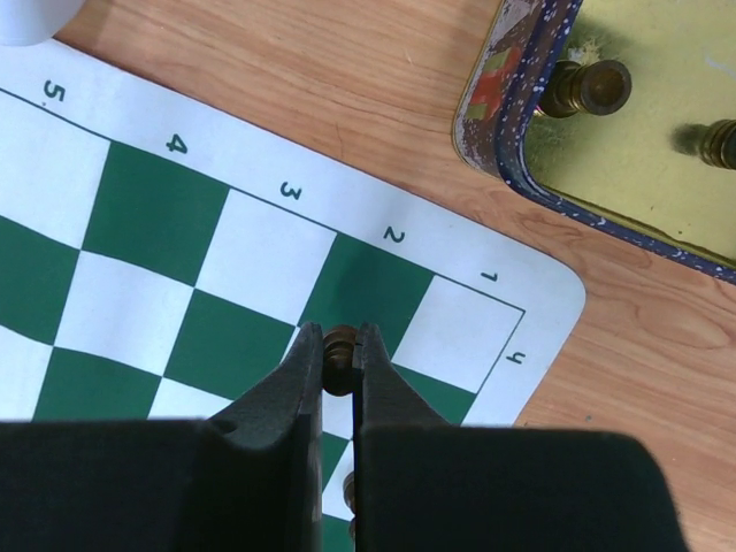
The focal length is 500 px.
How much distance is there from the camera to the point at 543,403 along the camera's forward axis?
0.195m

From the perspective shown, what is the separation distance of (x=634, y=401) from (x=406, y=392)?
15.0 centimetres

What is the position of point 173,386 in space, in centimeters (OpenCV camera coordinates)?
(-7.0, 4.0, 17.8)

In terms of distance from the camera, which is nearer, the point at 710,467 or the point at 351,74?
the point at 351,74

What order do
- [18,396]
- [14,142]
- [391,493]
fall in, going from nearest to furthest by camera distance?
[391,493], [14,142], [18,396]

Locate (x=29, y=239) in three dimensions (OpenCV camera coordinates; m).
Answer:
(-0.109, -0.012, 0.156)

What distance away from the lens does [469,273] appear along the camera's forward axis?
0.569 ft

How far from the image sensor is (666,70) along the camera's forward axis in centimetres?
15.7

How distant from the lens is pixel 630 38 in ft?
0.499

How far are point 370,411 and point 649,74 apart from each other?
14.5 centimetres

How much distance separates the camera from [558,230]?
17.3 centimetres

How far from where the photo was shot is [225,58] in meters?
0.145

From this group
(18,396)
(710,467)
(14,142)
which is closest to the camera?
(14,142)

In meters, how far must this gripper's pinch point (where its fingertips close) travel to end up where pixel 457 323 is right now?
0.049

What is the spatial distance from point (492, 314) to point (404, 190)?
2.21 inches

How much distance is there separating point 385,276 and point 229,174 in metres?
0.061

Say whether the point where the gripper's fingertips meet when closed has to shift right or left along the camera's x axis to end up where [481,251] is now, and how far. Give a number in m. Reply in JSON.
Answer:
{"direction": "right", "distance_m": 0.046}

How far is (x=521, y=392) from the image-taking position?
0.628 feet

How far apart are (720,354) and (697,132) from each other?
90 millimetres

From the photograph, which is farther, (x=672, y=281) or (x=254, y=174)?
(x=672, y=281)

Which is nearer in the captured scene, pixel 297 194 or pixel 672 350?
pixel 297 194

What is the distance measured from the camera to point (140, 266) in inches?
6.39

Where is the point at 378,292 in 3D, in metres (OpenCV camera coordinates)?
(0.004, 0.006, 0.173)

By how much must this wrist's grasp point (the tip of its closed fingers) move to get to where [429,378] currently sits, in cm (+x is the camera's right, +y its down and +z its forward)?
(3.0, 2.0, 3.7)

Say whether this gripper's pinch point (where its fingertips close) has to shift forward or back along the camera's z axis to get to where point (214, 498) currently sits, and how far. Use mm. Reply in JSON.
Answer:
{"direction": "back", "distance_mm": 112}

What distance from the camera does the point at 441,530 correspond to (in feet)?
0.096

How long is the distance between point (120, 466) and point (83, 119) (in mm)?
146
